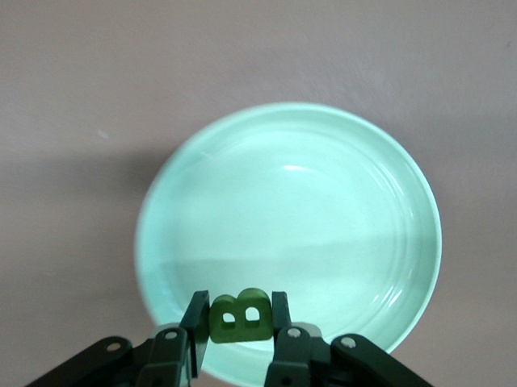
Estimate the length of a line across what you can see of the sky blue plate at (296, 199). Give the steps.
Real size: about 19.0 cm
Edges: (144, 203), (440, 238)
Size in the image = sqrt((440 - 144)^2 + (238 - 203)^2) = 298 px
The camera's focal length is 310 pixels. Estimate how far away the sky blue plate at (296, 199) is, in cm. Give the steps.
Distance = focal length * real size / size in the image = 310 * 19.0 / 298 = 19.8 cm
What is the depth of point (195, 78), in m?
0.203
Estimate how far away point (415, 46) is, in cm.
20.4
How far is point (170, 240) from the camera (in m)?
0.211
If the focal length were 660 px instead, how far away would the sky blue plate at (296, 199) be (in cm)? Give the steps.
Distance = focal length * real size / size in the image = 660 * 19.0 / 298 = 42.1 cm
